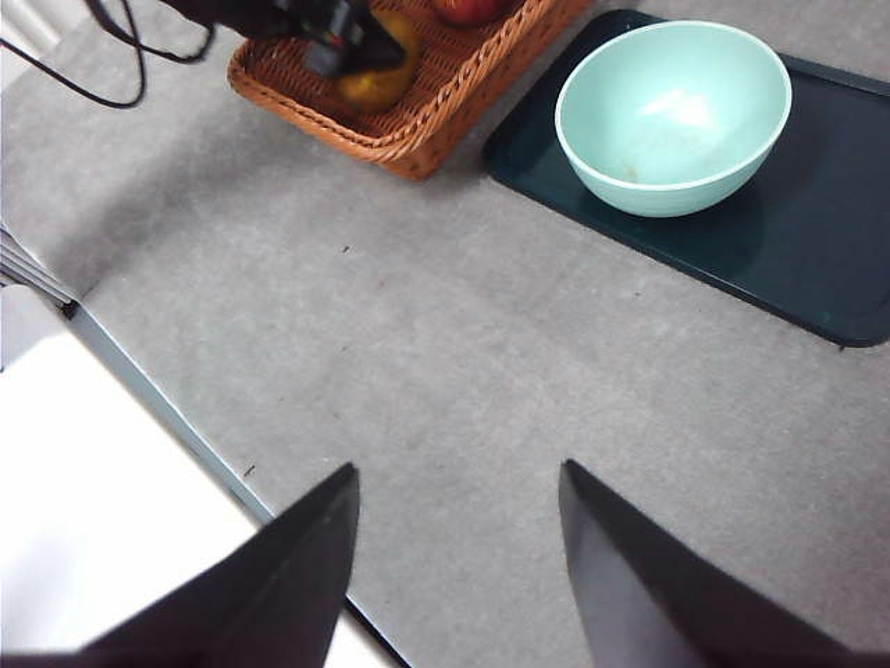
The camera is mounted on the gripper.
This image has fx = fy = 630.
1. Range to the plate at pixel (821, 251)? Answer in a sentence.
I'd estimate 0.337 metres.
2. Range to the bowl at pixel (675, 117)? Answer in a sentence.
I'd estimate 0.395 metres.
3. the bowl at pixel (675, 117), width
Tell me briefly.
Looks like 0.119 metres.
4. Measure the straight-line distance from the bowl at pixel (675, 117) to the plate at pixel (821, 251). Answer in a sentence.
That's roughly 0.122 metres.
